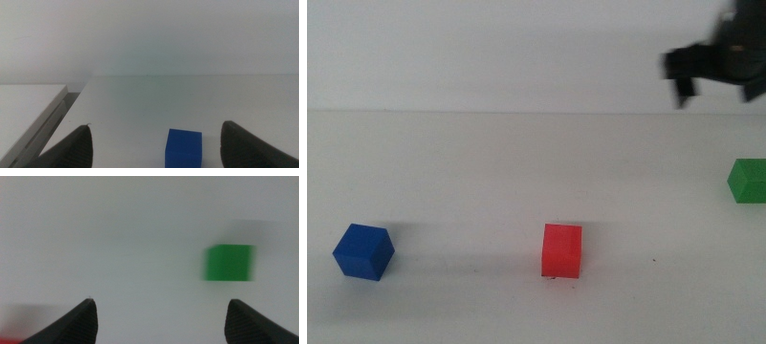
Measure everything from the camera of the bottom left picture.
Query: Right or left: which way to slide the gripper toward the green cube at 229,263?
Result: Right
